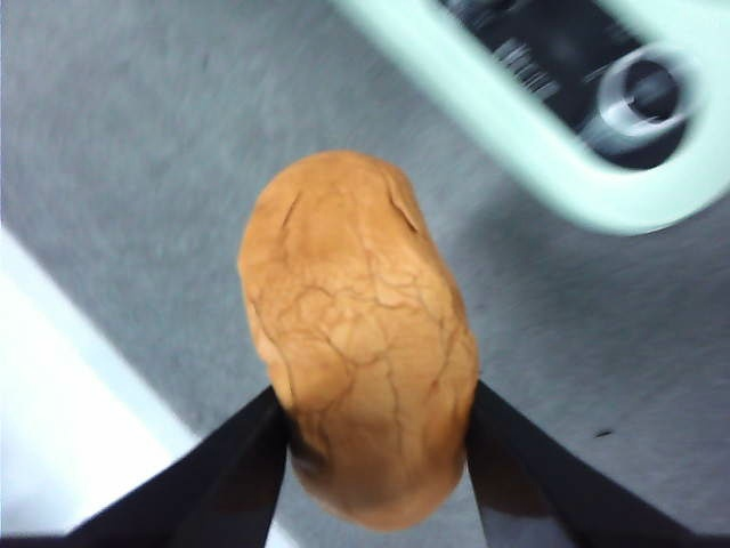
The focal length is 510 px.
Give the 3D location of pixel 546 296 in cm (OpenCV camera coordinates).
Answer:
(8.7, 1.2, 26.0)

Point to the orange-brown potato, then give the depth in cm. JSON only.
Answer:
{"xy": [359, 344], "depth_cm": 10.0}

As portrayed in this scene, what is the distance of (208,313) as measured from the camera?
275 mm

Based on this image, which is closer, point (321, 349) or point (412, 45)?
point (321, 349)

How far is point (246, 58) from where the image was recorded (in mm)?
283

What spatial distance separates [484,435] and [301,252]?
5.2 cm

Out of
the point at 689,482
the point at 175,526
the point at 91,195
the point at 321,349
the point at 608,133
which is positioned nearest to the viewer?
the point at 175,526

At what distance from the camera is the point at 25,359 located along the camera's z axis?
0.926 feet

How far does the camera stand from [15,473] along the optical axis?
278 mm

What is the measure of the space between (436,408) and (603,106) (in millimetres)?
152

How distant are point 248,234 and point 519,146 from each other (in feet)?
0.45

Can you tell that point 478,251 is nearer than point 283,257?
No

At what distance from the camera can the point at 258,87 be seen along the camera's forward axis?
282 mm

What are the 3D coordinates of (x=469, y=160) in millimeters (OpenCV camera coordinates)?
(49, -58, 268)

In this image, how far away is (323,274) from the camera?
106 millimetres

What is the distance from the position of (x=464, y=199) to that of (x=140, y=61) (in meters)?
0.20

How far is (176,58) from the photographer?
0.942 ft

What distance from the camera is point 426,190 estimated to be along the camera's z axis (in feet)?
0.88
